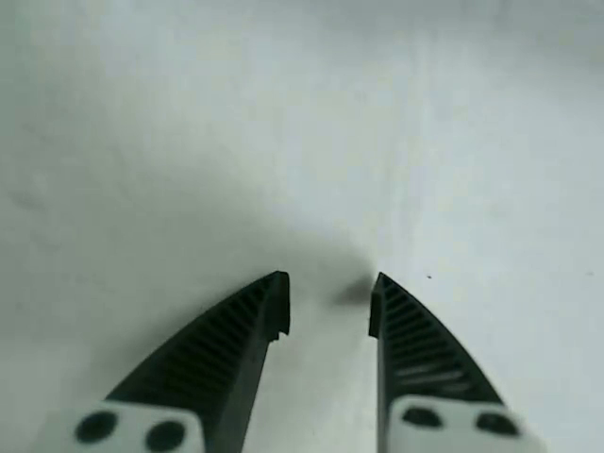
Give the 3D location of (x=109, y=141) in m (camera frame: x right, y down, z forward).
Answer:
(-0.053, -0.022, 0.112)

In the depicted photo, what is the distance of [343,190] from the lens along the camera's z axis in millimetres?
125

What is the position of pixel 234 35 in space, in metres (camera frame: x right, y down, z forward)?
(-0.021, -0.051, 0.115)

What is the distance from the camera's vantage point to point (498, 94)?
5.11 inches

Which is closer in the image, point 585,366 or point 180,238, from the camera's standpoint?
point 180,238

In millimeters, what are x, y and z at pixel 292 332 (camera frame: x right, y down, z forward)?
(-6, 31, 126)

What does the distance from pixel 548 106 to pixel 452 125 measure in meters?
0.033

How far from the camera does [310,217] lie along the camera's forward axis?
0.406ft

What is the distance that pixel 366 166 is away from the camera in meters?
0.125

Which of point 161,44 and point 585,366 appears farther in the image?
point 585,366

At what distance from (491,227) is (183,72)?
0.334 ft

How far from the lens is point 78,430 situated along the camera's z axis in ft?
0.234

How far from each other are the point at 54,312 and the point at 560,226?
15.3cm

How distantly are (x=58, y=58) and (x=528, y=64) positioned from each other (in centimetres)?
13.2

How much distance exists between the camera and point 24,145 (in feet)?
0.355

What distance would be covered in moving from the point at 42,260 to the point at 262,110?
70mm

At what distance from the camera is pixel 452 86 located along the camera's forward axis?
0.417ft

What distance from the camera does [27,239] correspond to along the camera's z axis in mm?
111

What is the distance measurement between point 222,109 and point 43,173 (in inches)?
1.90

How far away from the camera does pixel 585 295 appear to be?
0.470 feet

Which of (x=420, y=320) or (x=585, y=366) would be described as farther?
(x=585, y=366)
